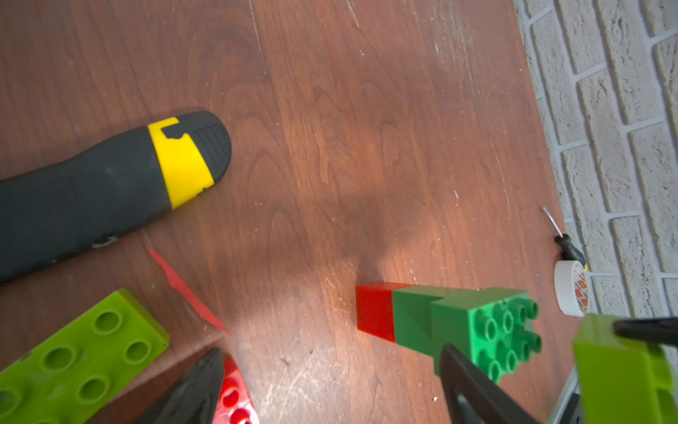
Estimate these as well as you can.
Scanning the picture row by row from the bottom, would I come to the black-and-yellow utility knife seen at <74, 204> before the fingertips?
no
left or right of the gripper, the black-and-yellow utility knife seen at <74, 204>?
left
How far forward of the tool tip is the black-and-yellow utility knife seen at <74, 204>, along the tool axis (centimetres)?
2.8 cm
